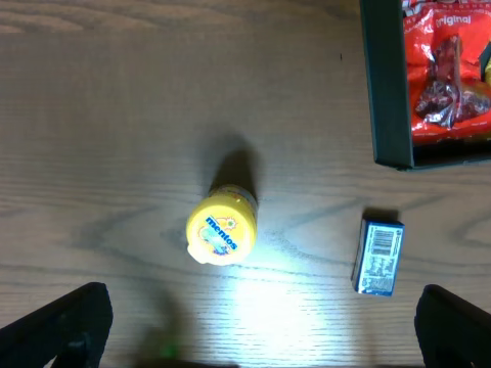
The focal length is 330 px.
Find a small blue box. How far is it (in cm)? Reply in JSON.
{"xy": [382, 234], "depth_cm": 33.1}
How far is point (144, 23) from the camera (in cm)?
32.5
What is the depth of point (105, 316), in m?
0.096
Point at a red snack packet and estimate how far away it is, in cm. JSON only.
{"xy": [460, 110], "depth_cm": 28.3}
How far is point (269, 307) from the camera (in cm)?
36.8
